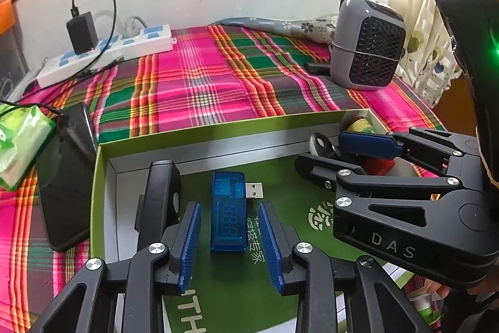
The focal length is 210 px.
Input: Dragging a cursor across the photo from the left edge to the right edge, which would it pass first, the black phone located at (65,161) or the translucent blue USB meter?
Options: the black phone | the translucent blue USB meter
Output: the black phone
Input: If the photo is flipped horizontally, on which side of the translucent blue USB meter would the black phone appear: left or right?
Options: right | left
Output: right
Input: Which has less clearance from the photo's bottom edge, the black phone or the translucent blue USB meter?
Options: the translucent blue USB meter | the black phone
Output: the translucent blue USB meter
